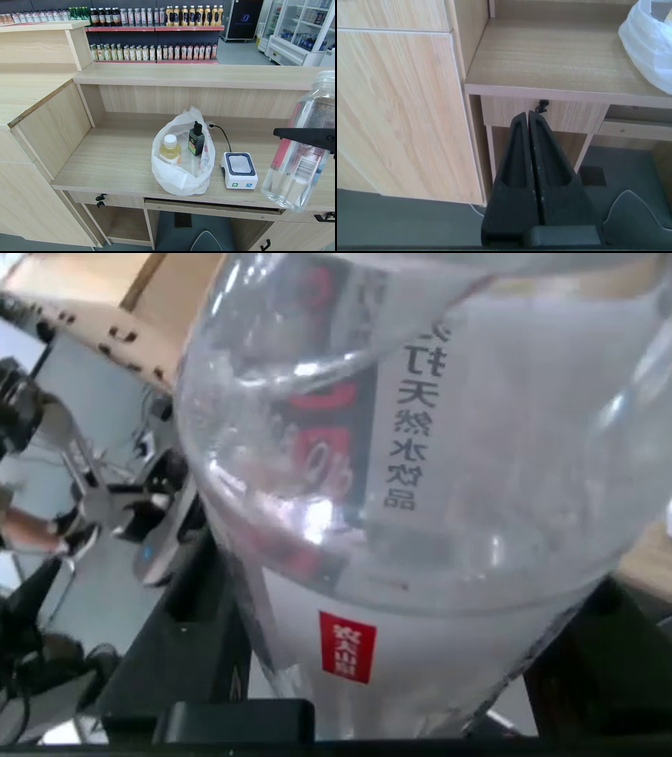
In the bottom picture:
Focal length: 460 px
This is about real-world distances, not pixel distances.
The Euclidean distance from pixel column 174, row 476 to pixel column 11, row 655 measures 4.4 ft.
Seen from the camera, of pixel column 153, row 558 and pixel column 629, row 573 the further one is pixel column 153, row 558.
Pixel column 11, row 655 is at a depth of 1.5 ft.
